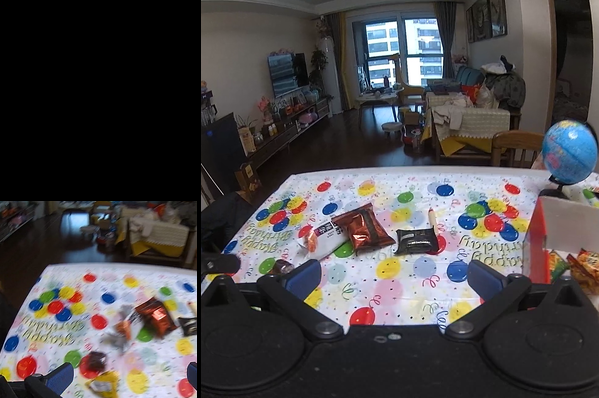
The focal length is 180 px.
**Determine whether the yellow packet at pixel (104, 386) is positioned at a distance of less than 47 cm from the camera. Reply YES or NO.**
YES

**What depth does the camera see the spot at (73, 230) at?**
From the lens, the spot at (73, 230) is about 314.0 cm away.

**please estimate depth for the spot at (191, 288)**
In this image, the depth of the spot at (191, 288) is roughly 52.8 cm.

**What's the camera depth reading for the spot at (188, 341)?**
The distance between the lens and the spot at (188, 341) is 36.0 cm.

**Report the depth value at the spot at (6, 280).**
The spot at (6, 280) is at a depth of 187.9 cm.

**Please tell me the depth of the spot at (189, 320) as seen from the camera.**
The distance from the camera to the spot at (189, 320) is 38.3 cm.

**Say which is more distant from the camera: the spot at (160, 203) or the spot at (57, 357).**
Between the spot at (57, 357) and the spot at (160, 203), the one that lies farther from the camera is the spot at (160, 203).

